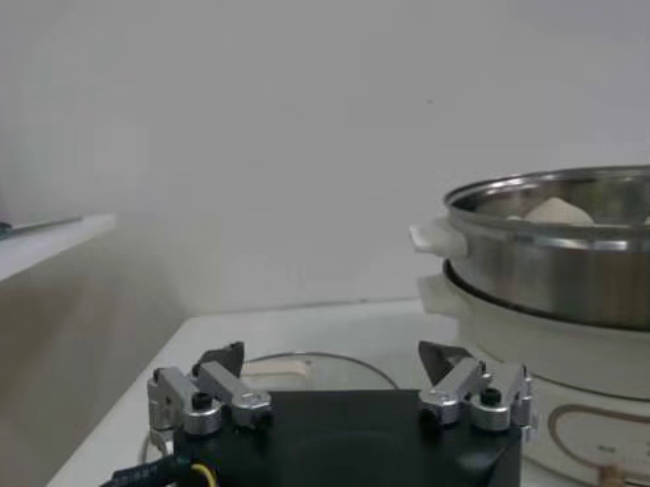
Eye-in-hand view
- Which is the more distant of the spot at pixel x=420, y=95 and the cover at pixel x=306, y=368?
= spot at pixel x=420, y=95
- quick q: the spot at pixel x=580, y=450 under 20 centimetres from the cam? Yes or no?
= No
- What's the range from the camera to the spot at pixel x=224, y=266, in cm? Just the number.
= 75.3
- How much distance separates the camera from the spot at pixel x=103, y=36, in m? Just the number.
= 0.659
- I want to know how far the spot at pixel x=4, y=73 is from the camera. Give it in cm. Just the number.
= 67.5
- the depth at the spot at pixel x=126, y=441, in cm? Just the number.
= 45.7
